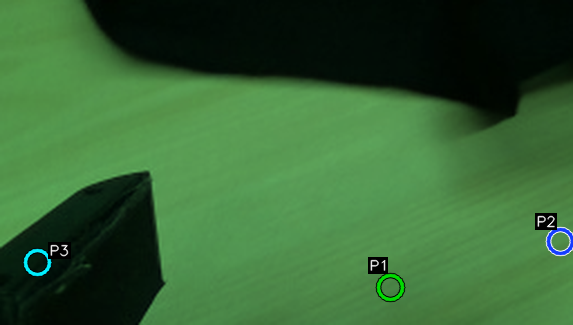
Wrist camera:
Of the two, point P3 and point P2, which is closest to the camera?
point P3

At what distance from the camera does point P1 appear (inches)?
5.1 inches

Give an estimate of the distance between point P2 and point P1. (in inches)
2.1 inches

